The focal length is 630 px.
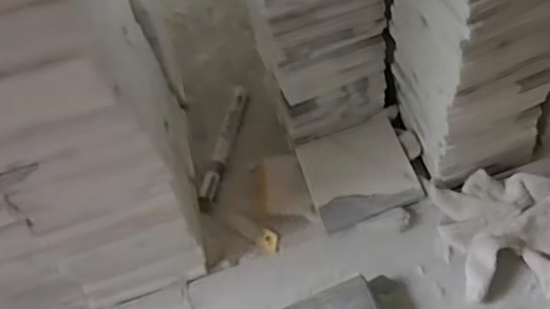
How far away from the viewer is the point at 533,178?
560 mm

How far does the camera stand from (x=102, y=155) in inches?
18.21

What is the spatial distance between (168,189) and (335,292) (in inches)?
6.32

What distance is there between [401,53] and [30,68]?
0.957 ft

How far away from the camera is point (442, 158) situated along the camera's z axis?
1.810 feet

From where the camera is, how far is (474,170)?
0.578 meters

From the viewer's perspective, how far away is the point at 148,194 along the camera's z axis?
0.508 meters

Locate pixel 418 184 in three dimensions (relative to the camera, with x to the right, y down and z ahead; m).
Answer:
(0.141, 0.029, 0.604)

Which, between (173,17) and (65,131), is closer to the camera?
(65,131)

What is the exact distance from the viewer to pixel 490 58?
44.4 cm

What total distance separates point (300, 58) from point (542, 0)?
215 mm

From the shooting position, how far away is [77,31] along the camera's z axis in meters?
0.382

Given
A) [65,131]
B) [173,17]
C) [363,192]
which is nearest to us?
[65,131]

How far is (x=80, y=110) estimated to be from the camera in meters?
0.424

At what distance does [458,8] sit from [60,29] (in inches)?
9.33

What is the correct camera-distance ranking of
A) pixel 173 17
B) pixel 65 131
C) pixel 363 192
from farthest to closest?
pixel 173 17
pixel 363 192
pixel 65 131

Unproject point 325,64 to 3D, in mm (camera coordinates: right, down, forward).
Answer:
(48, -82, 572)

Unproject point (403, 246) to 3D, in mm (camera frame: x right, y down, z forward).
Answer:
(121, 84, 579)

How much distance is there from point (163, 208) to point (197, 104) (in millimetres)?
237

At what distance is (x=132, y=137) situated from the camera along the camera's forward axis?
0.453m

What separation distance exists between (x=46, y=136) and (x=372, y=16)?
26.8cm
